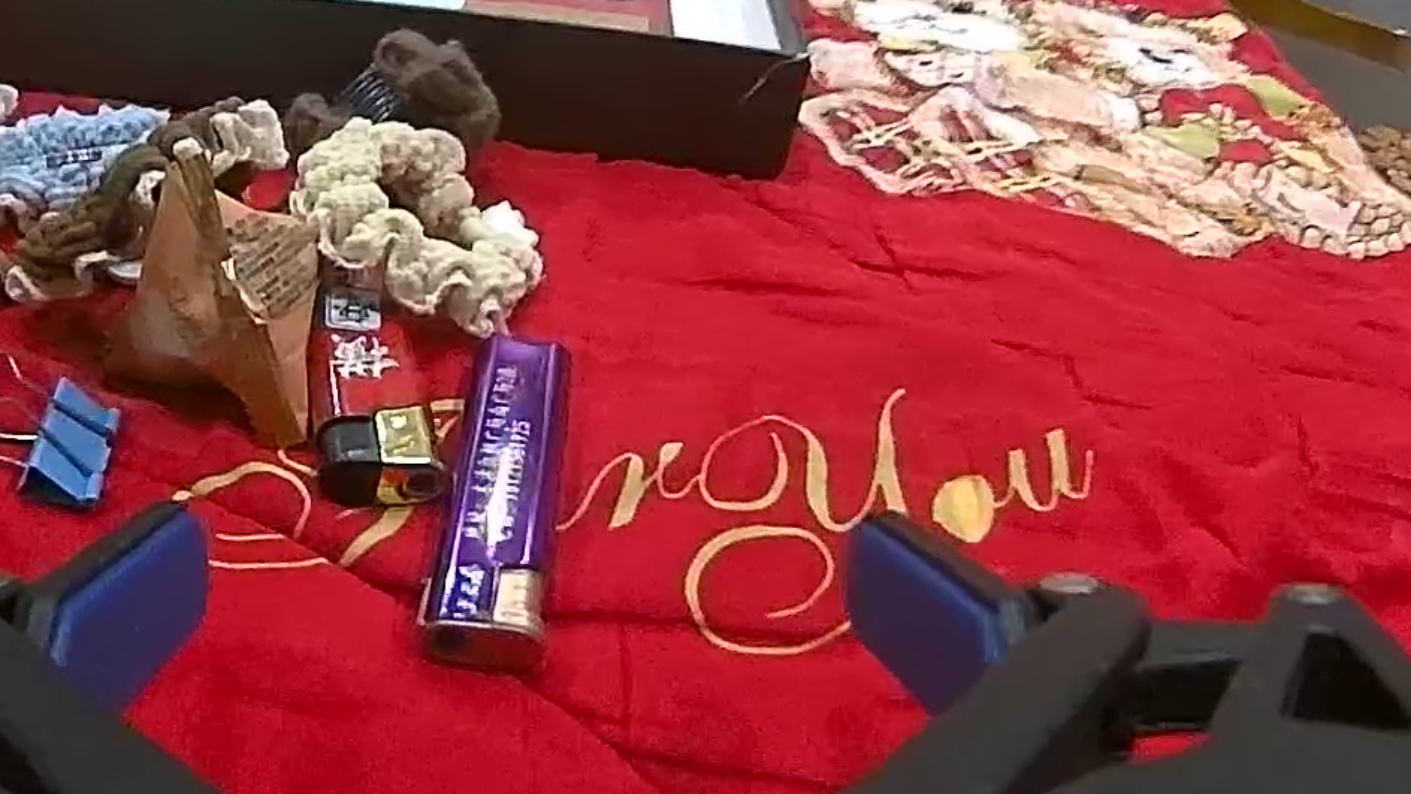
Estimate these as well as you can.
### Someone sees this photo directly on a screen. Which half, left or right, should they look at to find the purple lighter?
left

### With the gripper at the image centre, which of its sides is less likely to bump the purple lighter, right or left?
right

